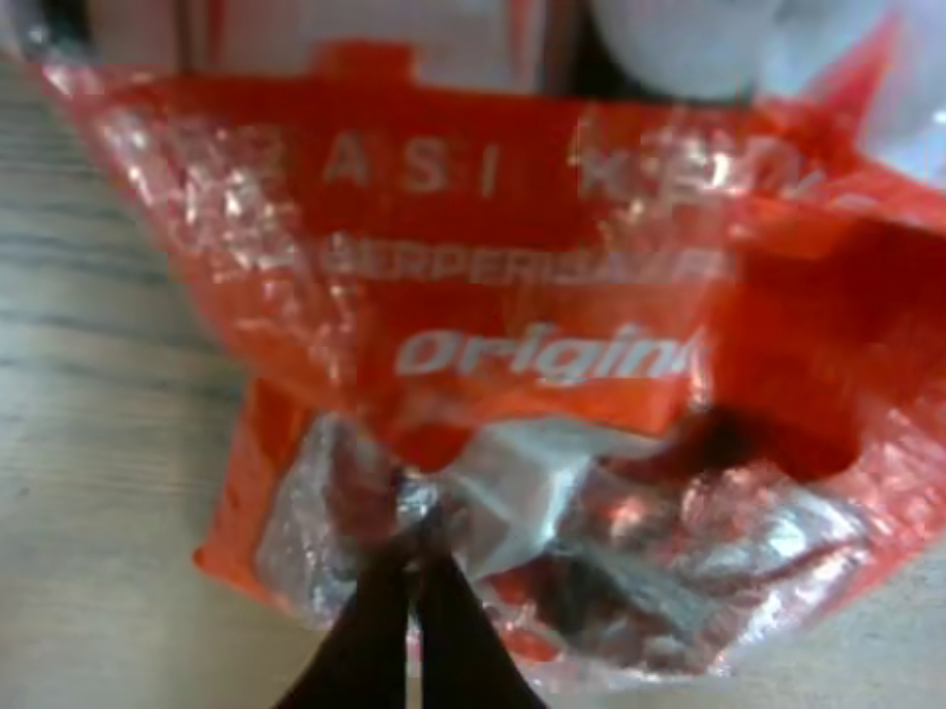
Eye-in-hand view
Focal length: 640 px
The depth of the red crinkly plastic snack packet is eight centimetres.
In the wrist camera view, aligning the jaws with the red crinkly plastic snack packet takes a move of three centimetres right and four centimetres up.
